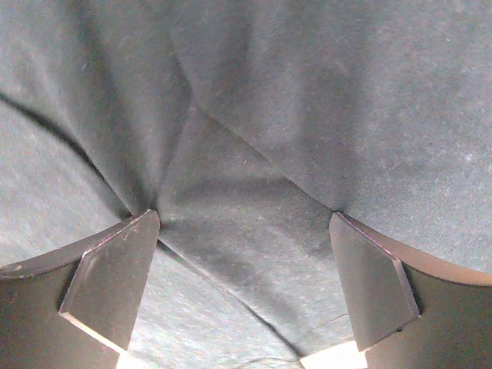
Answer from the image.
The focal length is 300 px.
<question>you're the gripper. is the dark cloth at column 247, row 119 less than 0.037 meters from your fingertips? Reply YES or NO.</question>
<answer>NO.</answer>
